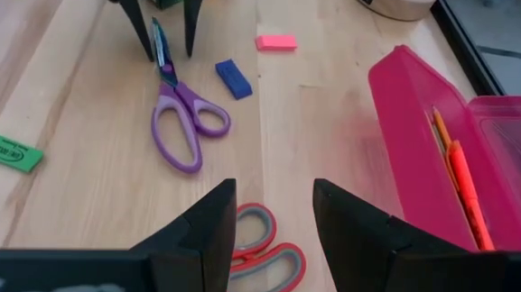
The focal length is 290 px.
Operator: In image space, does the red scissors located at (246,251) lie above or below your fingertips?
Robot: The red scissors located at (246,251) appears below the fingertips in the picture.
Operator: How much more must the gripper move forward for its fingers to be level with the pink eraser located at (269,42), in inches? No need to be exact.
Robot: Looks like 11in.
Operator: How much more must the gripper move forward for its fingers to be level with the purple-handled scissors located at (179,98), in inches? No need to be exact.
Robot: Looks like 7in.
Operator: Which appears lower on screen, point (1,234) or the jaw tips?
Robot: In the frame, point (1,234) appears lower than the jaw tips.
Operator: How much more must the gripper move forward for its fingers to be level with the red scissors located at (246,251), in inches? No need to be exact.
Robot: Looks like 3in.
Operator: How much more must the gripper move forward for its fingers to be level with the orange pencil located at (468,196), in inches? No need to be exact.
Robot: Looks like 6in.
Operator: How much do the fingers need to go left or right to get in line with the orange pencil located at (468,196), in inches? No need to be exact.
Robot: 8in right, roughly.
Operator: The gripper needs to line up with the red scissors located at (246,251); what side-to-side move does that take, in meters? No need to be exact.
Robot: Best guess: 0.01m left.
